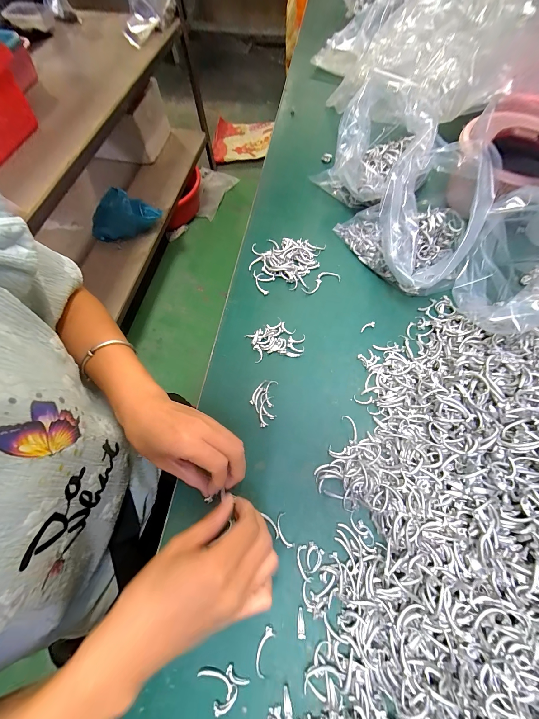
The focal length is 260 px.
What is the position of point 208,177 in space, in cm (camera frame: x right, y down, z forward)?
(-34.0, -101.2, 143.8)

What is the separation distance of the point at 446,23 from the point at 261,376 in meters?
0.664

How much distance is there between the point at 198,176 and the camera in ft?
4.396

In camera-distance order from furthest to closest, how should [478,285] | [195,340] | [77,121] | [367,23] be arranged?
[195,340] → [77,121] → [367,23] → [478,285]

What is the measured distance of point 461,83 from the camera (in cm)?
38.7

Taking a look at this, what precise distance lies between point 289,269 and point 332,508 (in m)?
0.294

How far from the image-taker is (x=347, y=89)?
0.461m

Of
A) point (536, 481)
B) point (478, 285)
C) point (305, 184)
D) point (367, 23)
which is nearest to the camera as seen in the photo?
point (536, 481)

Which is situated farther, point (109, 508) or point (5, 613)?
point (109, 508)

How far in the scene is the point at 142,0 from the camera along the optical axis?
2.924ft

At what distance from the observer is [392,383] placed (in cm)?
30.0

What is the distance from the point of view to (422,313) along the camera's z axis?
342 mm

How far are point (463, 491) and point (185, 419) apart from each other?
266 mm

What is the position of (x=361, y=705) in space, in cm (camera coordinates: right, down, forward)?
(7.0, 26.4, 19.8)

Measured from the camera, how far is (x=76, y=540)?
221 millimetres

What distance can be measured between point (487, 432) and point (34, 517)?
0.365 metres

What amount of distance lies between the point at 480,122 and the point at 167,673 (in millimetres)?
690

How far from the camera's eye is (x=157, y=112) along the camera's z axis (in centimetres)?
118.0

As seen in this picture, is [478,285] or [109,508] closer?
[109,508]

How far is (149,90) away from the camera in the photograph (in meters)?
1.139

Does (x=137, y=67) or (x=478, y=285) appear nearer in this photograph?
(x=478, y=285)

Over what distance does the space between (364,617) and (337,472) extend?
0.112 m

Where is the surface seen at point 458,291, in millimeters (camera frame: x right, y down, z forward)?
(240, -87, 330)
